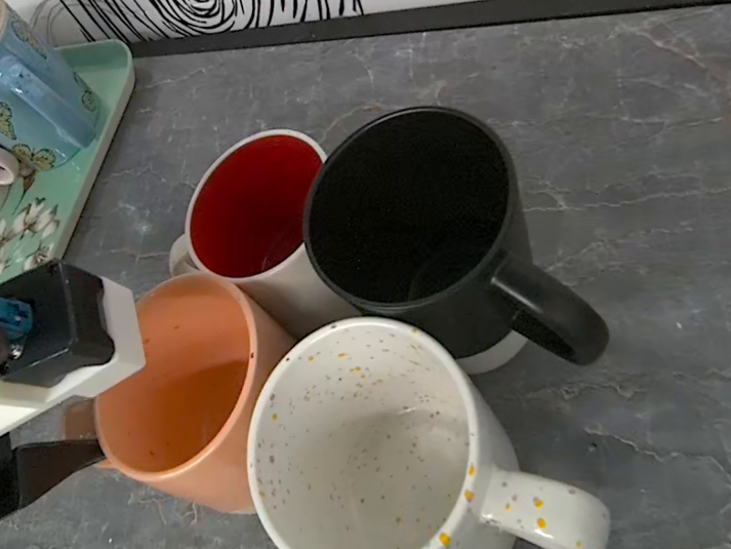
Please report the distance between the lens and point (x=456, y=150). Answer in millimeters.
Somewhere near 302 mm.

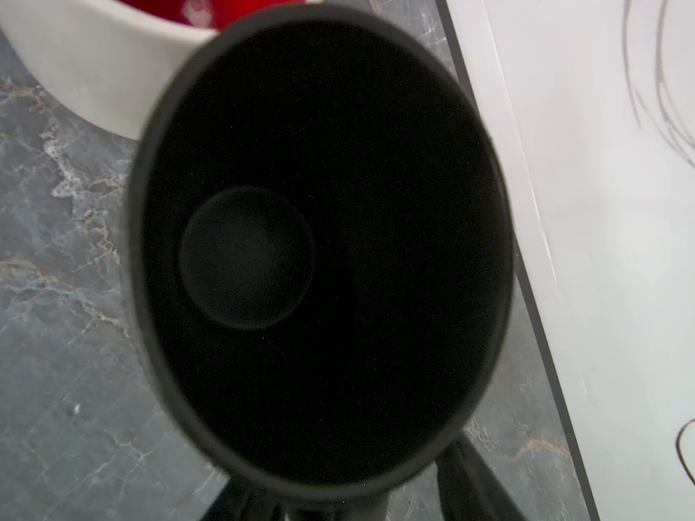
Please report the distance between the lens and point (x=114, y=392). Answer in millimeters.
Somewhere near 132 mm.

